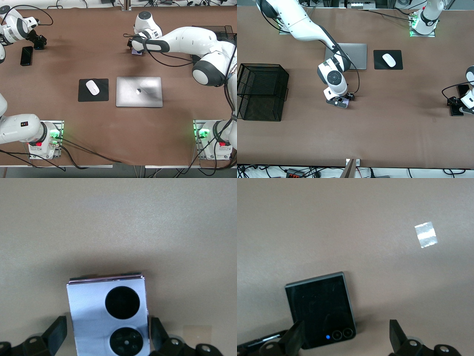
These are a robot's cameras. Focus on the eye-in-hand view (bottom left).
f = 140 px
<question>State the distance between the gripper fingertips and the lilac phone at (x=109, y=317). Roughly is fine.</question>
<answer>0.03 metres</answer>
